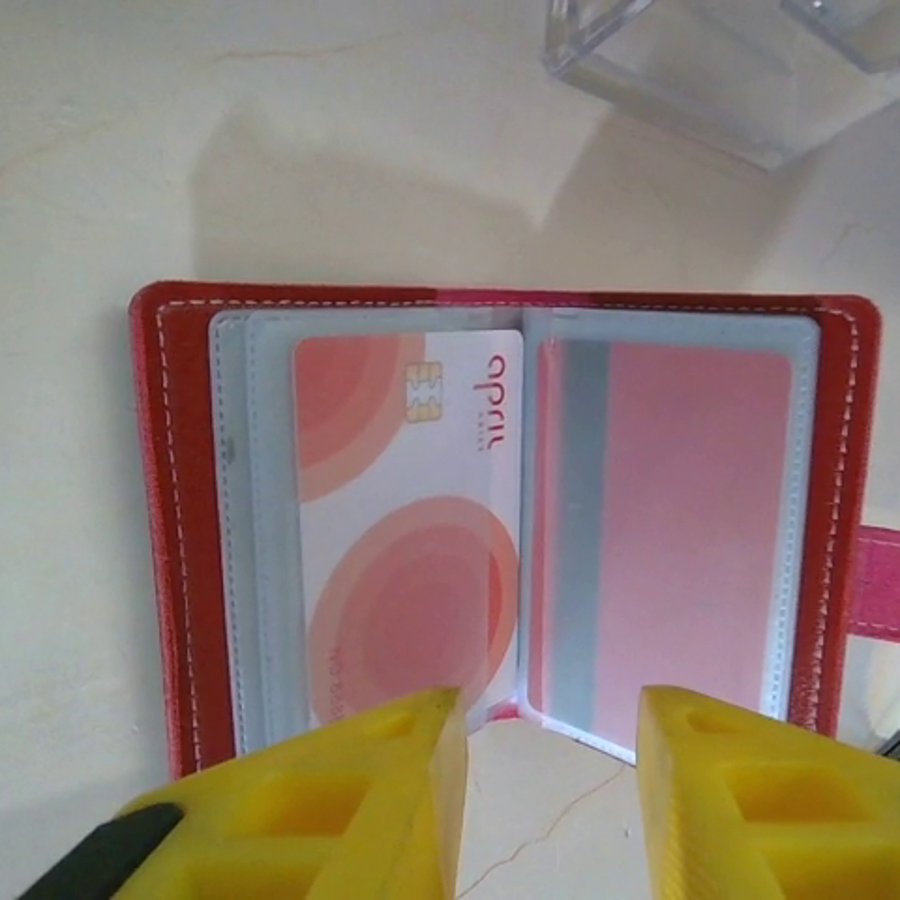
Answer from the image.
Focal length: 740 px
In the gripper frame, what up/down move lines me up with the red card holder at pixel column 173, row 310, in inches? Move 1.8 in up.
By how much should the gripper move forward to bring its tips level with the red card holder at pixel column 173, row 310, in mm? The red card holder at pixel column 173, row 310: 33 mm.
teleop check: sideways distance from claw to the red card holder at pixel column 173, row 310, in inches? Looks like 2.1 in left.
